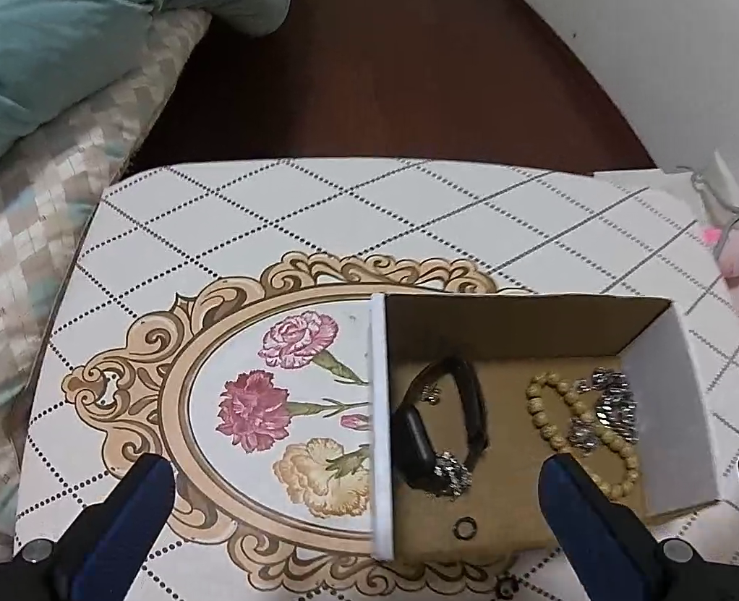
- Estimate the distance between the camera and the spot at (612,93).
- Depth: 1.119 m.
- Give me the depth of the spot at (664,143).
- The spot at (664,143) sits about 0.922 m away.
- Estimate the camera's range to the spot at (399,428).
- Roughly 0.215 m.
